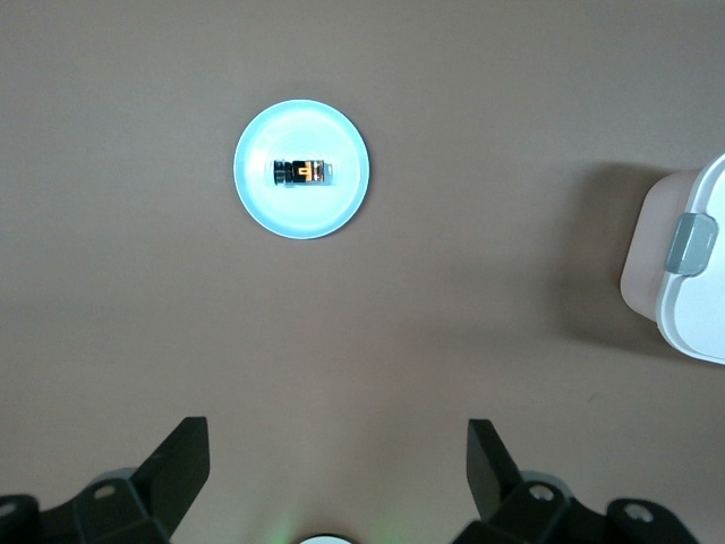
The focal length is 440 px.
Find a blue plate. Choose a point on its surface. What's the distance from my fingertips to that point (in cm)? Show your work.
Where the fingertips would meet: at (338, 443), depth ~ 16.4 cm
Blue plate: at (296, 129), depth ~ 59.4 cm
Ahead = object depth - fingertip depth = 59.4 - 16.4 = 43.0 cm
Right of the fingertips ~ -8.4 cm
Down from the fingertips ~ -26.1 cm
Total distance = sqrt(ahead**2 + right**2 + down**2) = sqrt(43.0**2 + (-8.4)**2 + (-26.1)**2) = 51.0 cm
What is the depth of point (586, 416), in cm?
65.3
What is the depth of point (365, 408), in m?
0.664
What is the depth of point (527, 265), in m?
0.619
